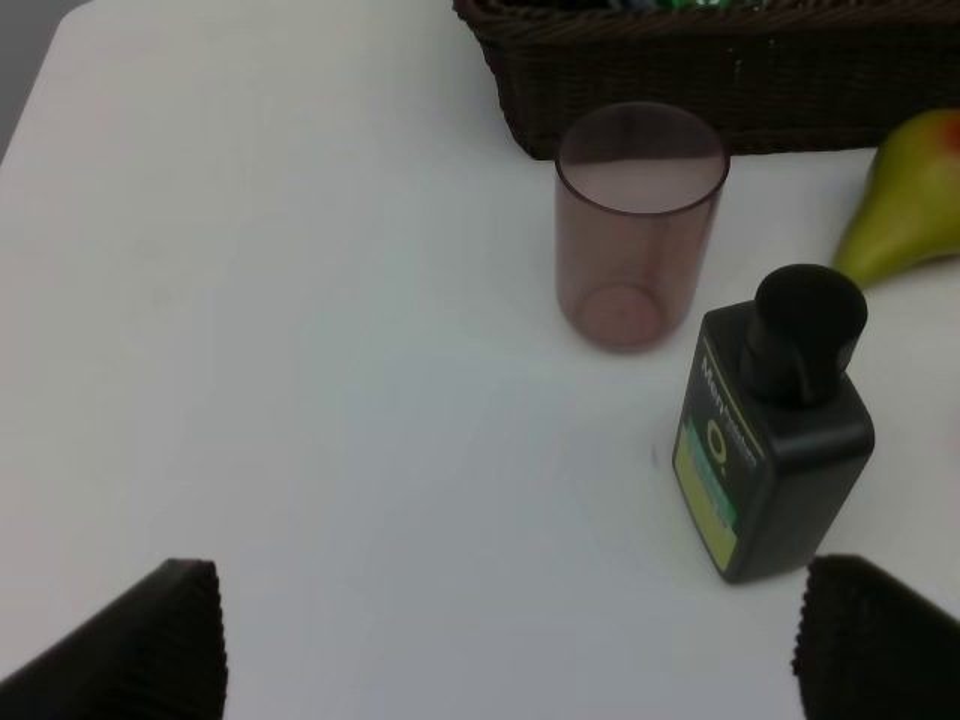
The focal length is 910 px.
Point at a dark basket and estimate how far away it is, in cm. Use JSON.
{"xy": [720, 77], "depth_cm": 42.8}
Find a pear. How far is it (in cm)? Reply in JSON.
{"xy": [908, 197], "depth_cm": 39.9}
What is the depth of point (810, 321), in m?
0.252
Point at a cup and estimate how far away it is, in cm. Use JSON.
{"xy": [641, 225], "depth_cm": 33.7}
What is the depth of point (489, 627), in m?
0.342
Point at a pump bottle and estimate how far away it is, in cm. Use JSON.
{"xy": [773, 435], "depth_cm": 26.9}
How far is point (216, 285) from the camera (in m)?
0.435
